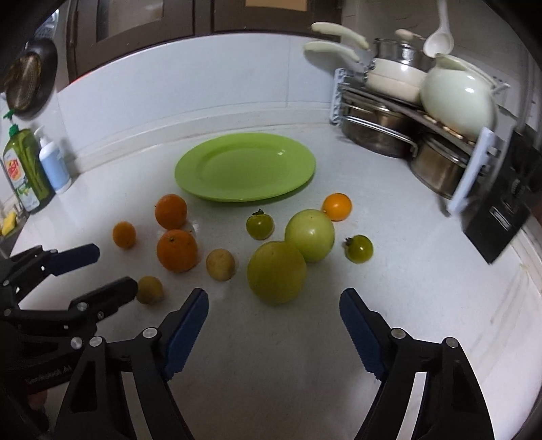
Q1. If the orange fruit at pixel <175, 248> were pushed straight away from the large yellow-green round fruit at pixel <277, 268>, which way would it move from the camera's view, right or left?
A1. left

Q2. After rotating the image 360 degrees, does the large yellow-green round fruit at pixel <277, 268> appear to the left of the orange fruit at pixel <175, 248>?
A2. no

